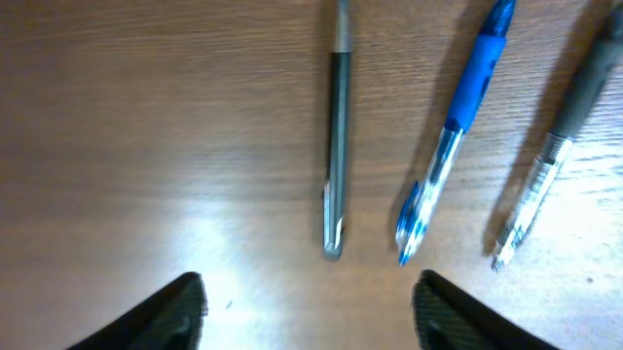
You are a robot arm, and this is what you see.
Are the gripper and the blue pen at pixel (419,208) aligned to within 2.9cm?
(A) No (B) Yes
A

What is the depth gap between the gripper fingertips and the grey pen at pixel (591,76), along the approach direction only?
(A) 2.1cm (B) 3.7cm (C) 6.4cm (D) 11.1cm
C

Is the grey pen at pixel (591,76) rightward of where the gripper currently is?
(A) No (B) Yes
B

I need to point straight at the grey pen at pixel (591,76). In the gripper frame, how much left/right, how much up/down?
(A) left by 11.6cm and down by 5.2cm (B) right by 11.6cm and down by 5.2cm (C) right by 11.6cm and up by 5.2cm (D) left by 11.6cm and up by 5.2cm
C

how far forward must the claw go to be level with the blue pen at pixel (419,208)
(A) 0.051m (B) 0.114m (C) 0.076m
C

